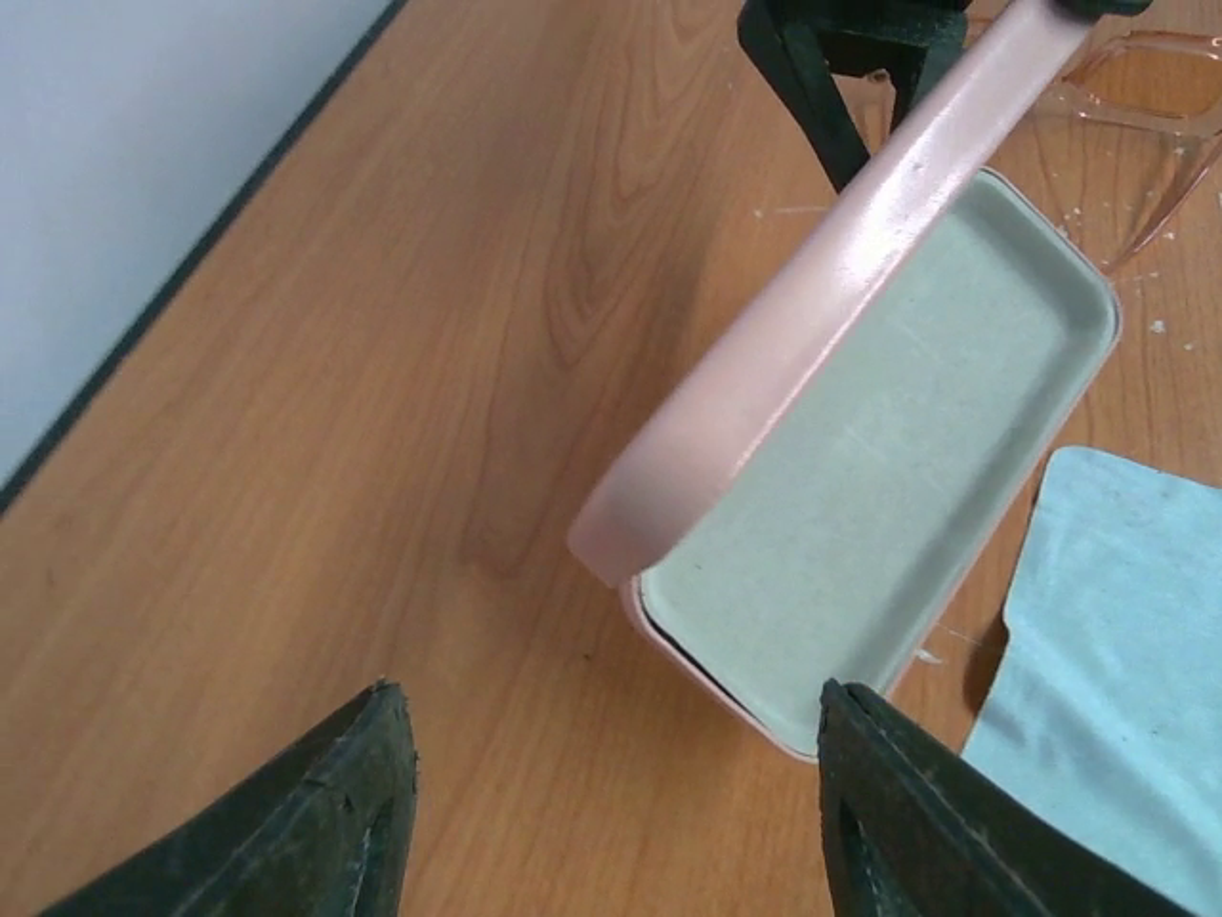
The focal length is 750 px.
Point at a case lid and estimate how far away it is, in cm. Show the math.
Location: (694, 447)
Opposite edges: (795, 256), (861, 311)
Size in pixels = √((861 - 795)² + (311 - 256)²) = 86 px
Actual size ≈ 1.3 cm
Distance from the camera = focal length · actual size / size in pixels = 750 · 1.3 / 86 = 11.3 cm
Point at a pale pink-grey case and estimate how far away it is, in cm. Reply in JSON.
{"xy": [795, 516], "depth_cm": 18.3}
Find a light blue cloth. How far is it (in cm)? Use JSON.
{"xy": [1096, 730], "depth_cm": 20.4}
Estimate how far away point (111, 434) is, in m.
0.306
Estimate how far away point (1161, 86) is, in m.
0.316
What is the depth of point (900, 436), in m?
0.195
